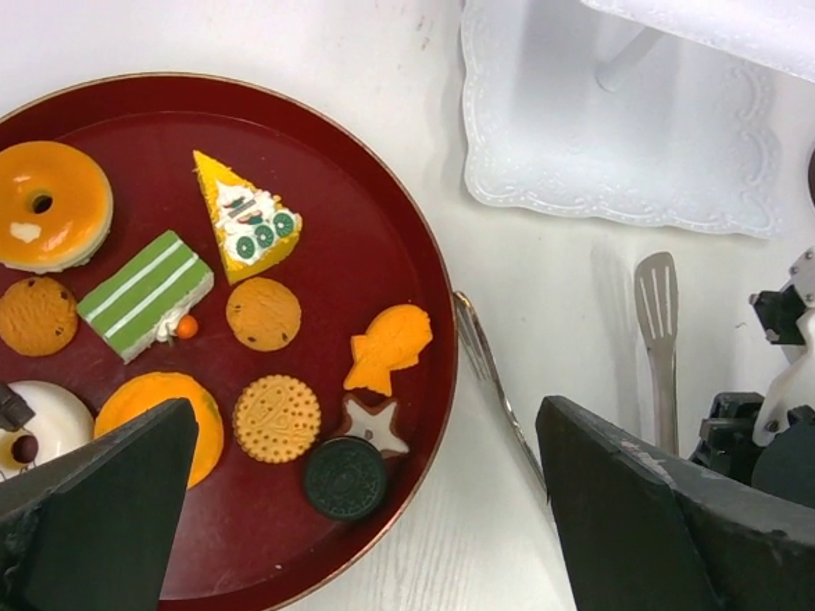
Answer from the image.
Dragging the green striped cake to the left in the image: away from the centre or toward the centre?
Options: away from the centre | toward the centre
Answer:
away from the centre
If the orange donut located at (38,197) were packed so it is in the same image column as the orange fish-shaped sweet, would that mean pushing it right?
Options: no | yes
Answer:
yes
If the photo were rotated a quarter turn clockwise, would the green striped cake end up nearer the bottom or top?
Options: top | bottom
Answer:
top
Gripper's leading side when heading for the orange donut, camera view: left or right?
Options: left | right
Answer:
left
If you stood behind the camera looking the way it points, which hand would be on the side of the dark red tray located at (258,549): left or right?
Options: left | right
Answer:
left
